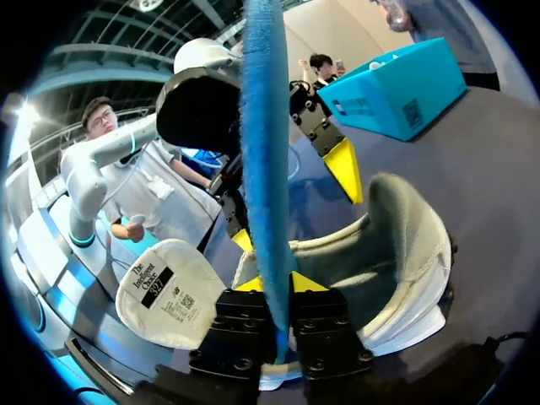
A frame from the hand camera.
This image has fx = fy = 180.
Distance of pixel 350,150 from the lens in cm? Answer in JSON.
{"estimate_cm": 9.7}
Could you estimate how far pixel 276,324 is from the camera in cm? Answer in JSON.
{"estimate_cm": 7.2}
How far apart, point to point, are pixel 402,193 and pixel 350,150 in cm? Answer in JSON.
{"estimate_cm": 4.3}
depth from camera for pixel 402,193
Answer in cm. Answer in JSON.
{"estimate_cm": 6.6}
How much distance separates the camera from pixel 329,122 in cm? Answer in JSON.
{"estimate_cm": 10.2}
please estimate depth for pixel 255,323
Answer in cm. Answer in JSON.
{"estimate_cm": 6.3}
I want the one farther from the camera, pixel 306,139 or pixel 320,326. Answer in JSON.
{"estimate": "pixel 306,139"}
